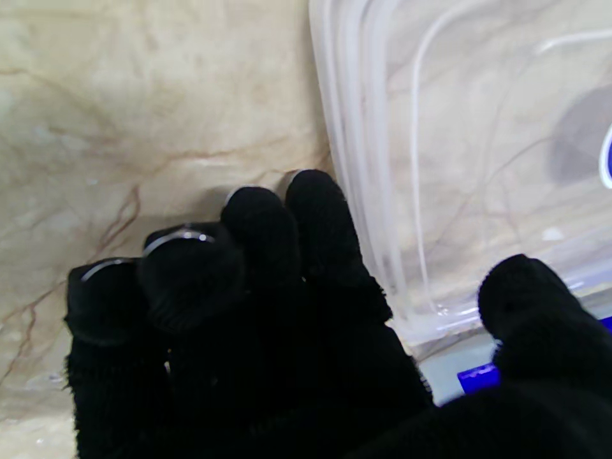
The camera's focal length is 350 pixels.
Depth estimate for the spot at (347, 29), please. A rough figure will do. 85 mm
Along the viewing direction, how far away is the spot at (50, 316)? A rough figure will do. 121 mm
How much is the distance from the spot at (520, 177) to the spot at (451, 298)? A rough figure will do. 60 mm
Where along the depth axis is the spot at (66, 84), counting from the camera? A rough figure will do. 80 mm
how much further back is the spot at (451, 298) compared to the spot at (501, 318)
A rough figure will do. 63 mm
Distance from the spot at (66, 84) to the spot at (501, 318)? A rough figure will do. 123 mm
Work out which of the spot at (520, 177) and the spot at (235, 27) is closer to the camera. the spot at (235, 27)
